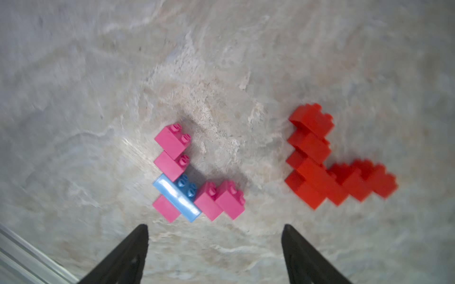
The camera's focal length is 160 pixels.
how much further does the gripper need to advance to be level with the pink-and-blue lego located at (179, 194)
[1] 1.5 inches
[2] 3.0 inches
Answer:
[2]
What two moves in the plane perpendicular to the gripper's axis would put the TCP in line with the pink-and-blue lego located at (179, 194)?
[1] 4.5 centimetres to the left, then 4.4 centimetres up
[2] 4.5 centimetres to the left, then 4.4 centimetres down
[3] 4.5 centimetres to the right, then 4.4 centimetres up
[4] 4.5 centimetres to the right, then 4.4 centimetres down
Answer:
[2]
